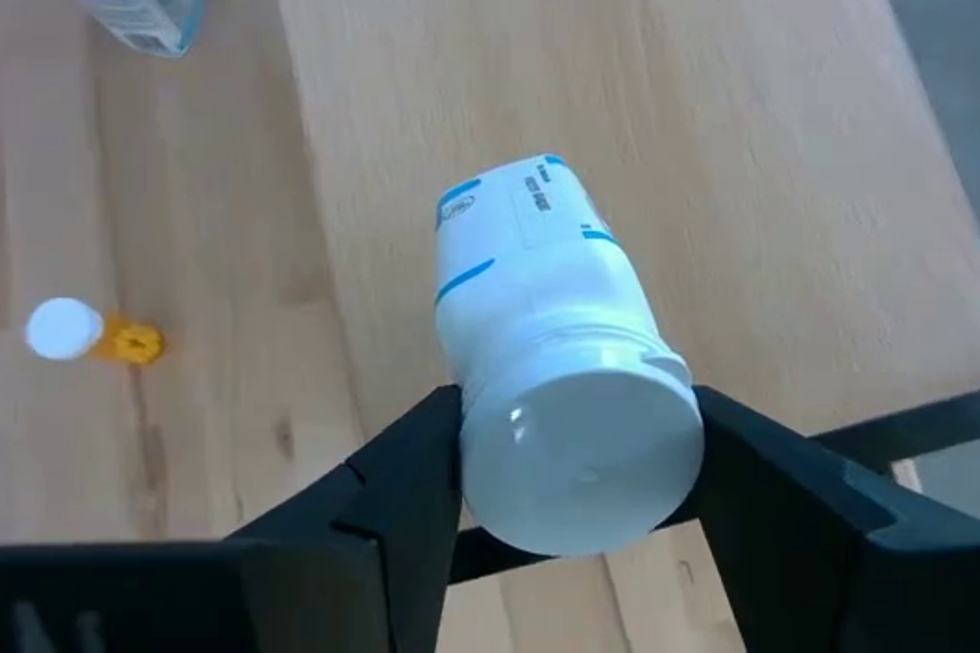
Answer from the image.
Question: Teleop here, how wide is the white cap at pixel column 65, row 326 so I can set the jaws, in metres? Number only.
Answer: 0.028

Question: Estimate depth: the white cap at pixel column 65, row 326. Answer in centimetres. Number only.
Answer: 25.4

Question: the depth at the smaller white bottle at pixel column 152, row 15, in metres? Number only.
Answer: 0.308

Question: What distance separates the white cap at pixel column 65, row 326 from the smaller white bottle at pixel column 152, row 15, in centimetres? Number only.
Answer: 16.9

